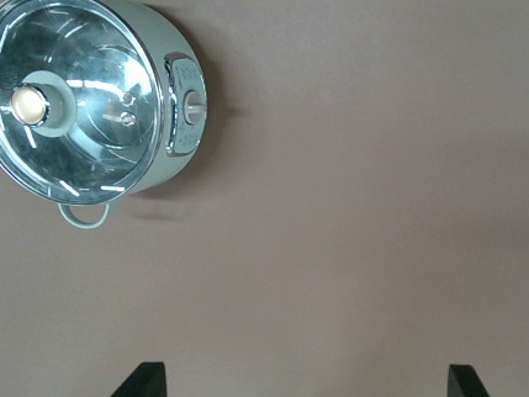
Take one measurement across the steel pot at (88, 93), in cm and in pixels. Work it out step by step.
True size ~ 26.4 cm
Opposite edges: (8, 171), (160, 15)
Size in the image = sqrt((160 - 8)**2 + (171 - 15)**2) = 218 px
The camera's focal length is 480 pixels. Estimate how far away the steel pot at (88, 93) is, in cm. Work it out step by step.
Distance = focal length * true size / size in the image = 480 * 26.4 / 218 = 58.1 cm
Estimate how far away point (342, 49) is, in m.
0.61
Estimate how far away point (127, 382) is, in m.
0.14
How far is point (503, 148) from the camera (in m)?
0.61
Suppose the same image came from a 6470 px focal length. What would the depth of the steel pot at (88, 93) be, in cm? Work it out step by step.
Distance = focal length * true size / size in the image = 6470 * 26.4 / 218 = 783.5 cm
